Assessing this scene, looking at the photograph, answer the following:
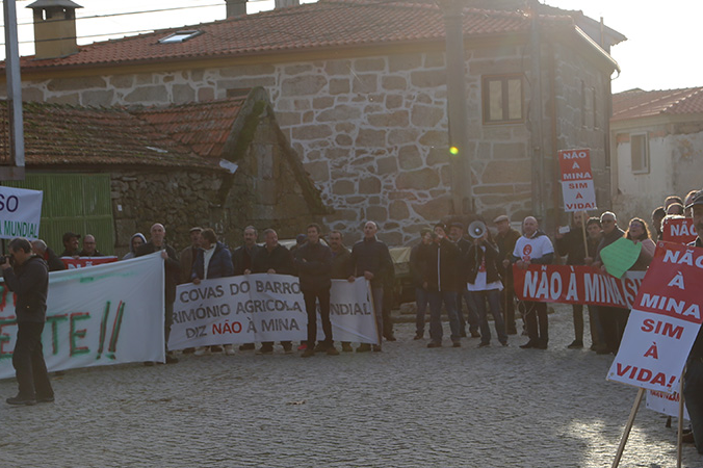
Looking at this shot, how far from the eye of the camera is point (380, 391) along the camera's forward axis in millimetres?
14024

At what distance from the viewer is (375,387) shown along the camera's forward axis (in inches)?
568

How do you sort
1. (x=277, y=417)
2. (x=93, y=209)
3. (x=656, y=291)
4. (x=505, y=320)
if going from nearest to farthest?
(x=656, y=291) < (x=277, y=417) < (x=505, y=320) < (x=93, y=209)

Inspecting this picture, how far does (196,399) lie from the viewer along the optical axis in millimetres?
13969

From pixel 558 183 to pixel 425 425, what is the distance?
864 inches

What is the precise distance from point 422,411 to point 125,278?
7002 millimetres

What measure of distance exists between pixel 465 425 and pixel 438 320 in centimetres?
827

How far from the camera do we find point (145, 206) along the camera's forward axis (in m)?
25.7

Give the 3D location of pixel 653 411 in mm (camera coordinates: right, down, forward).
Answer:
(2950, 1730, 11694)

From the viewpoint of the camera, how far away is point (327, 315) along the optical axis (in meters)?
18.8

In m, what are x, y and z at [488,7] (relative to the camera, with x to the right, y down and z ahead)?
(4.73, -7.79, 42.12)

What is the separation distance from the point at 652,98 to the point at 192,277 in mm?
60248

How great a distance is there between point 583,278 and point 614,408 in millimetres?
4457

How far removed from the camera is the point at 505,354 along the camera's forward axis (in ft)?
57.9

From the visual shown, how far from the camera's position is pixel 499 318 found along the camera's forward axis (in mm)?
19077

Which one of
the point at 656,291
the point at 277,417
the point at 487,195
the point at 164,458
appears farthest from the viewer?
the point at 487,195

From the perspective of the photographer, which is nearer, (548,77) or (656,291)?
(656,291)

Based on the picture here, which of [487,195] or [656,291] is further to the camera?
[487,195]

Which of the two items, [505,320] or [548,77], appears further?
[548,77]

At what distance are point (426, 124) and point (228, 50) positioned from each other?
599 centimetres

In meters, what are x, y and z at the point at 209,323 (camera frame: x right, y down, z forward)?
(-2.23, 1.42, 18.99)

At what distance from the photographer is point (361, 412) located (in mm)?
12432

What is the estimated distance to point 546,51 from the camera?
32387mm
